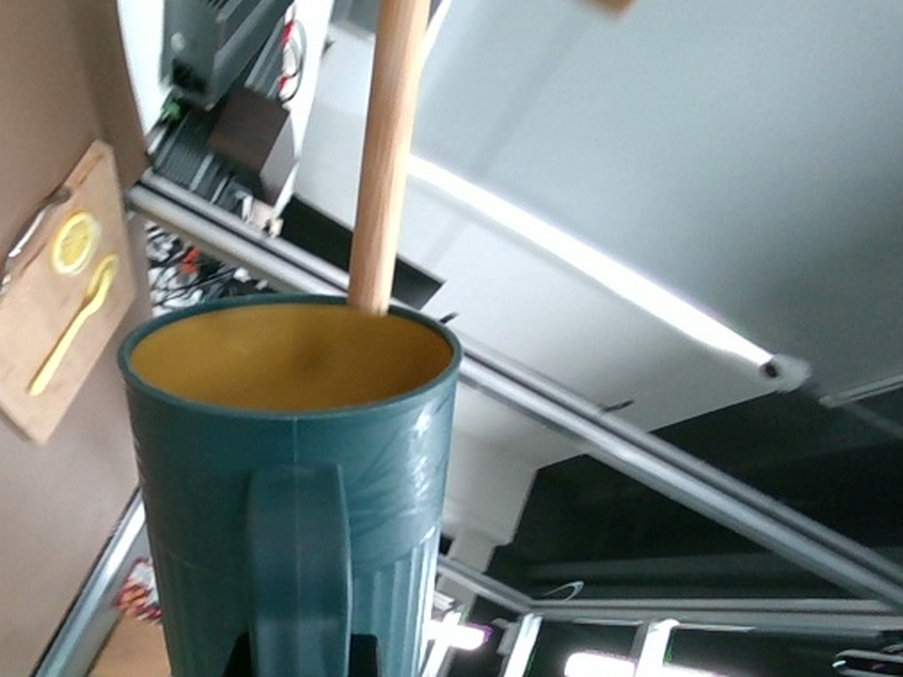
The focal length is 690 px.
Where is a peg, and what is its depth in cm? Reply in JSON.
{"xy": [390, 146], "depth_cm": 17.0}
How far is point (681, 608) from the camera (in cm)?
143.5
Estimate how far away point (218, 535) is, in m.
0.145
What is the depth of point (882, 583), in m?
0.896
